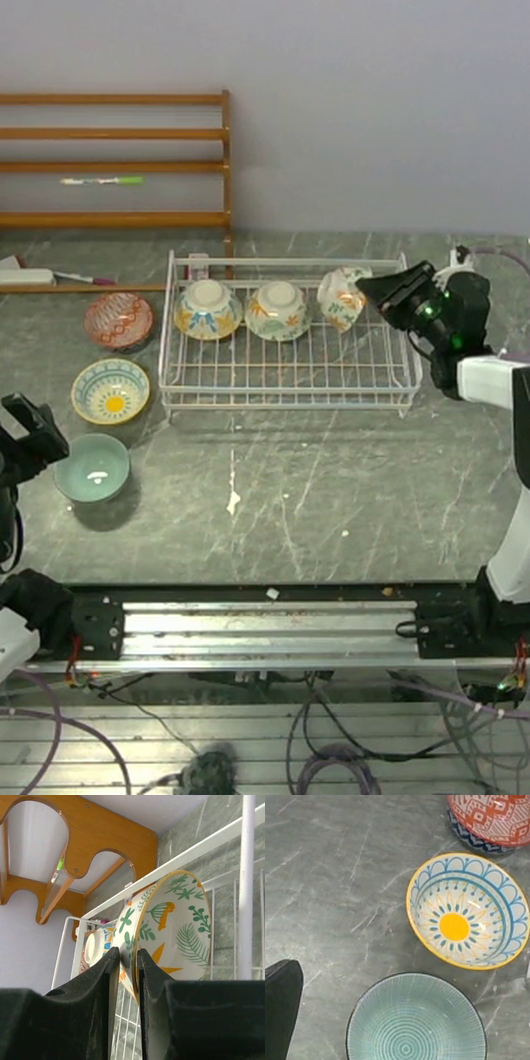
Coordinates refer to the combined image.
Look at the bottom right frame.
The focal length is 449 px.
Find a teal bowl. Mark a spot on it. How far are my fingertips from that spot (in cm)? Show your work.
Where the fingertips would meet: pixel (426, 974), depth ~ 14.9 cm
Teal bowl: pixel (416, 1046), depth ~ 39.2 cm
Ahead = object depth - fingertip depth = 39.2 - 14.9 = 24.3 cm
Right of the fingertips ~ -0.7 cm
Down from the fingertips ~ 9.4 cm
Total distance = sqrt(ahead**2 + right**2 + down**2) = sqrt(24.3**2 + (-0.7)**2 + 9.4**2) = 26.1 cm
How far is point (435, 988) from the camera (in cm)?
38.1
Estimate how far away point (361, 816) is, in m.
0.500
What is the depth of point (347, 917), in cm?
44.3
